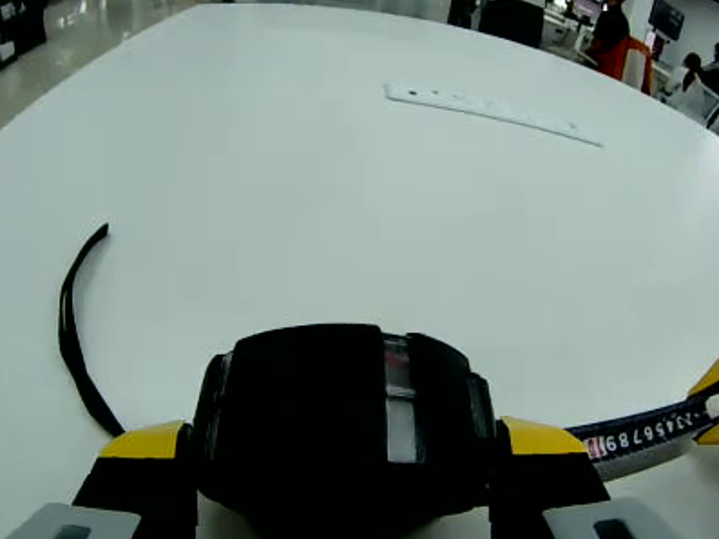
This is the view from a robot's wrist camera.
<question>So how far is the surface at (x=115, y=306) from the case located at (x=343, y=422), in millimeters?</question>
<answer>162mm</answer>
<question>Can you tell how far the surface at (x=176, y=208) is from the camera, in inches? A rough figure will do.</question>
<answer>9in</answer>
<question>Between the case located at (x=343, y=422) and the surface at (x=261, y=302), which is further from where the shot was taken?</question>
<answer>the surface at (x=261, y=302)</answer>
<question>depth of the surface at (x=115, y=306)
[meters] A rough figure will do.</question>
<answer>0.17m</answer>
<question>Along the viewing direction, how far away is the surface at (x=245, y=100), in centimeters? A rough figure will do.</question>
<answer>34cm</answer>
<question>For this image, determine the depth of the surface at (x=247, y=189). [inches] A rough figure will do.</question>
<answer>10in</answer>
